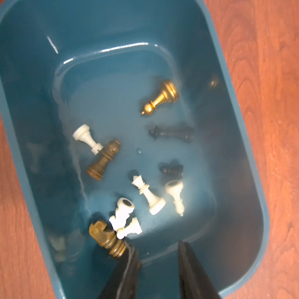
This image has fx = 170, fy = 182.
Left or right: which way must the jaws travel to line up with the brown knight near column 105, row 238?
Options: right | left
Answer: left
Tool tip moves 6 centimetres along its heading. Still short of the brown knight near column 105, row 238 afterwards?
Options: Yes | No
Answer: No
